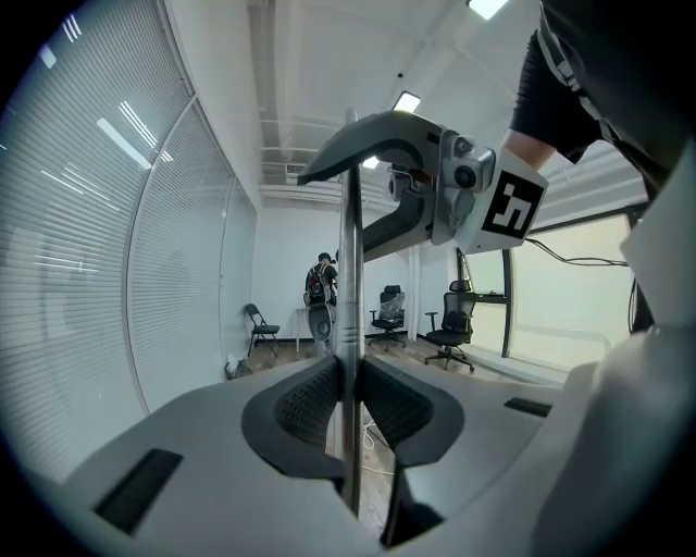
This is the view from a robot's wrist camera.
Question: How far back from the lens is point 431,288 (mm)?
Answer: roughly 2873 millimeters

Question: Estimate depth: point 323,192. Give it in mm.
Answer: roughly 2690 millimeters

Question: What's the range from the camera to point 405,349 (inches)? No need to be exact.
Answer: roughly 103 inches

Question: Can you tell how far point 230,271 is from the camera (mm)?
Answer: roughly 1692 millimeters

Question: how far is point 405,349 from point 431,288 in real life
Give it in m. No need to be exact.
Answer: roughly 1.21 meters

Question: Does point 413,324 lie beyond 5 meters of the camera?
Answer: nope

